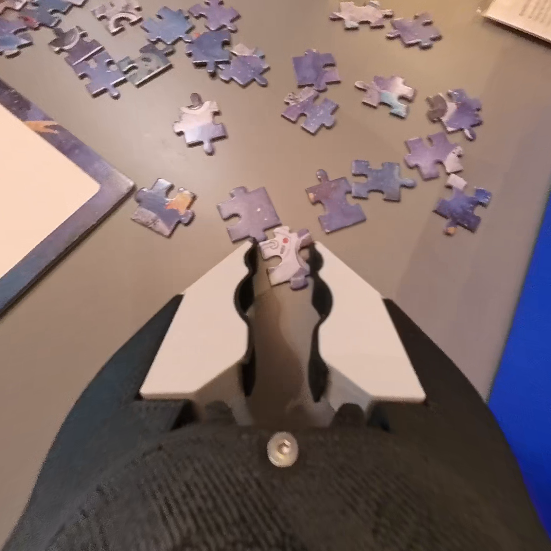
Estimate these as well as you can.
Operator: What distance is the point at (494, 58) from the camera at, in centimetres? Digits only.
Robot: 18.5
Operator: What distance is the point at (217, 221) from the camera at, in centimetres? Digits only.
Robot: 16.0
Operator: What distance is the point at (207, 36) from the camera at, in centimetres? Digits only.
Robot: 19.1
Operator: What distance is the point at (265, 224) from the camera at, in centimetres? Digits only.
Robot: 15.8
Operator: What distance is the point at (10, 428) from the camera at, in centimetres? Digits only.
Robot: 13.6
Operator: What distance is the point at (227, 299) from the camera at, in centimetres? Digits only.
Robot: 9.3
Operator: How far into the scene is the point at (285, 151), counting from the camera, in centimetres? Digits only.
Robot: 17.1
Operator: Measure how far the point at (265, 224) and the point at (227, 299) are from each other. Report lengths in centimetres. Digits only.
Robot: 7.7
